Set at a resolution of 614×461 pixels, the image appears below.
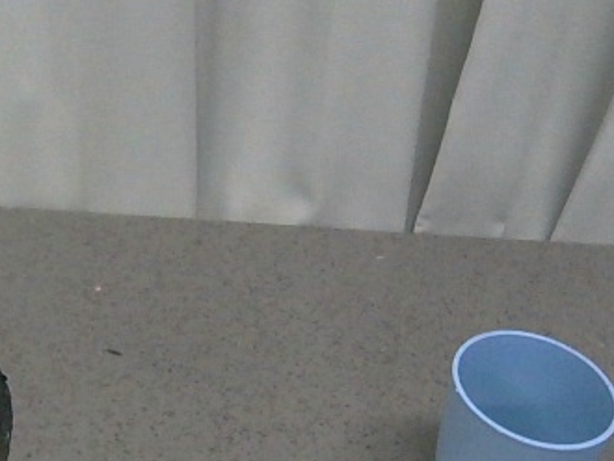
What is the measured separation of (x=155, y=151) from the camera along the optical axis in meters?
0.628

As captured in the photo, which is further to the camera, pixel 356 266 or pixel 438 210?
pixel 438 210

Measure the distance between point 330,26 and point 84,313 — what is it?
289 millimetres

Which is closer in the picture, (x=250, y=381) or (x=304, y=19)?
(x=250, y=381)

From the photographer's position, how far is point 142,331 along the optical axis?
52.4 cm

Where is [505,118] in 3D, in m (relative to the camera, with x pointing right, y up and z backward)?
(0.161, 0.092, -0.627)

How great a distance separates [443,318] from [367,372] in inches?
3.73

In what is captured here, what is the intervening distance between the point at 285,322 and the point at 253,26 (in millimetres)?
233

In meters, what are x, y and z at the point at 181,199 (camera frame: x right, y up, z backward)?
(-0.112, 0.027, -0.655)

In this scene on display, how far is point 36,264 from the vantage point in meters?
0.580

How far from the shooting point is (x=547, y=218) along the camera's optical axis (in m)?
0.696

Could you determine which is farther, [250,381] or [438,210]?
[438,210]

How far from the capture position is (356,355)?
0.526 metres

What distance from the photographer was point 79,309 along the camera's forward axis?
538 mm

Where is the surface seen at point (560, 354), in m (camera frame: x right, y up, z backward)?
(0.130, -0.064, -0.393)

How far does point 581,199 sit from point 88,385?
0.448 m

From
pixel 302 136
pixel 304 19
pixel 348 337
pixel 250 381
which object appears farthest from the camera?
pixel 302 136

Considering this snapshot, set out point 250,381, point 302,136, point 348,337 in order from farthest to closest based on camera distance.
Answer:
1. point 302,136
2. point 348,337
3. point 250,381

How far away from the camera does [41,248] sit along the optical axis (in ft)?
1.974

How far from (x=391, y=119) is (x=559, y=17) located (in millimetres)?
146

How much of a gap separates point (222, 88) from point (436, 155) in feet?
0.635

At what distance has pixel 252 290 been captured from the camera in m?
0.581

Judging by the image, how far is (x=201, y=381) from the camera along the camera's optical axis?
485mm
